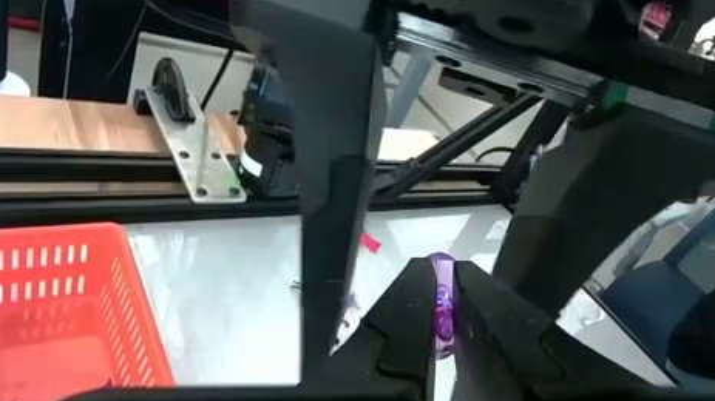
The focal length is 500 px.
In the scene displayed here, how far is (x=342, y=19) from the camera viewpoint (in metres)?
0.097

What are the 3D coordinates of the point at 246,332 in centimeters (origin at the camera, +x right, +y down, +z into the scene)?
(-8.1, 9.7, 37.6)

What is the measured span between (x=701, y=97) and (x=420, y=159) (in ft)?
1.530

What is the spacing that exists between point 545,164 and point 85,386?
296 millimetres

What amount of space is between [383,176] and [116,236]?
0.988 ft

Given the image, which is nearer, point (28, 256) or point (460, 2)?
point (460, 2)

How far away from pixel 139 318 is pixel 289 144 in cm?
21.1

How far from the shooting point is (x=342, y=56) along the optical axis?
9.4cm

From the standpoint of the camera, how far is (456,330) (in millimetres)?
91

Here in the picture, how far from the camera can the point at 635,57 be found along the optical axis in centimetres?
9.9

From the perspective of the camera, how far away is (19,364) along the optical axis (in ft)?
0.983

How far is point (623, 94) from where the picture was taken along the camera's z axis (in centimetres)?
10.2

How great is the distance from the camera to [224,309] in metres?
0.384

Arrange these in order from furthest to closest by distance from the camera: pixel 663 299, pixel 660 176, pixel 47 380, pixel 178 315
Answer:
pixel 663 299 → pixel 178 315 → pixel 47 380 → pixel 660 176

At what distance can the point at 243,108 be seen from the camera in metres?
0.430

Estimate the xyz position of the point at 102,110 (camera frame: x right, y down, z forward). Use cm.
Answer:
(-25.8, -9.2, 52.7)

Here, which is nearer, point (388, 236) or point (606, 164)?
point (606, 164)

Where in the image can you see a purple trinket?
(442, 310)
